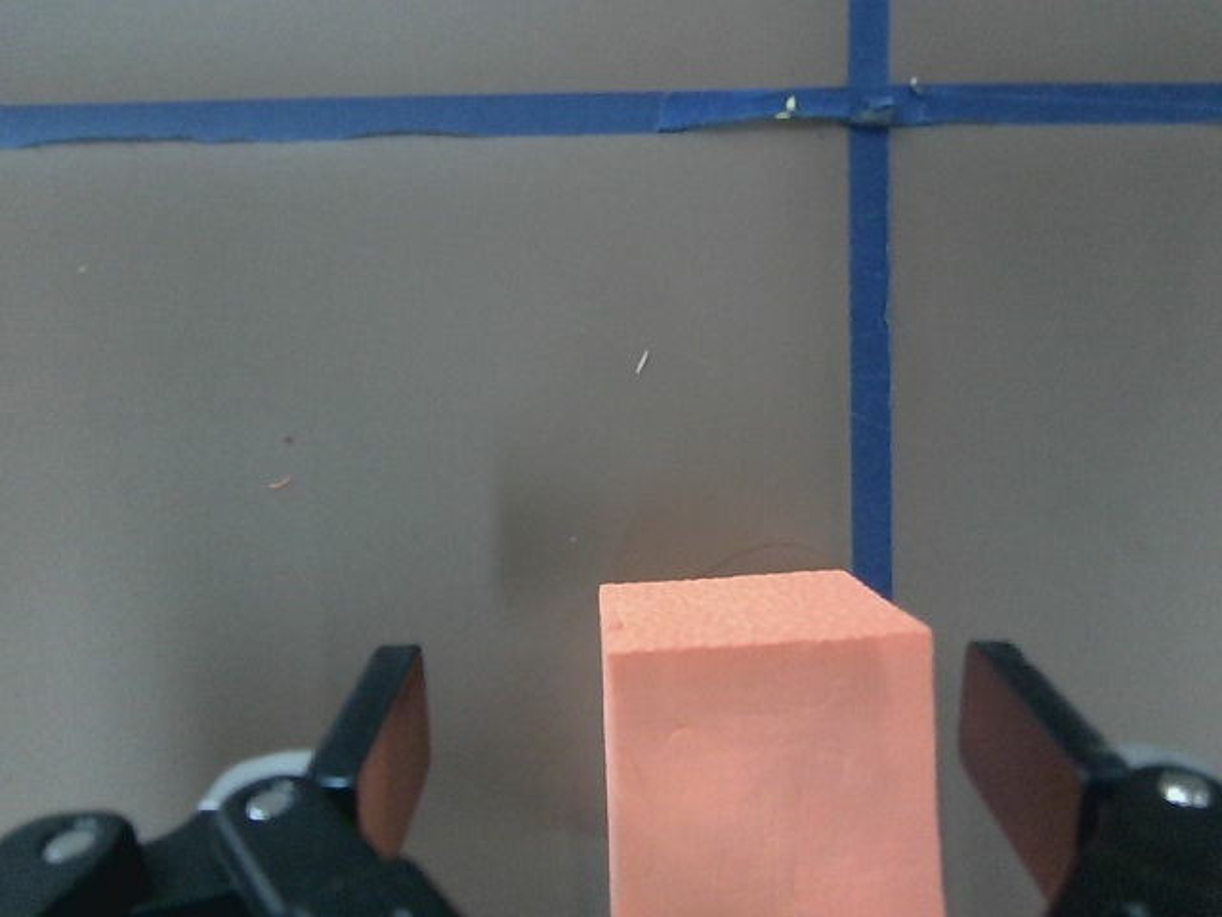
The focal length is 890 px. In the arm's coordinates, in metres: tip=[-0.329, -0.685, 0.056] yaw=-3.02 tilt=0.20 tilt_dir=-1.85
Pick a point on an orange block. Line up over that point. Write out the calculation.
Orange block: pixel (770, 698)
Where the gripper would land: (691, 672)
Offset right in the picture ≈ 0.013 m
Offset up in the picture ≈ -0.004 m
Picture right, in the arm's axes = (cos(yaw), sin(yaw)) = (cos(-3.02), sin(-3.02)) = (-0.993, -0.121)
Picture up, in the arm's axes = (-sin(yaw), cos(yaw)) = (0.121, -0.993)
Move = offset right × picture right + offset up × picture up = 0.013 × (-0.993, -0.121) + (-0.004) × (0.121, -0.993) = (-0.013, 0.002) m
Target = tip + move = (-0.329, -0.685) + (-0.013, 0.002) = (-0.342, -0.683) m
Distance to move = √((-0.013)² + 0.002²) = 0.013 m
Lined up before moving (within 0.02 m)? 0.013 < 0.02, so yes
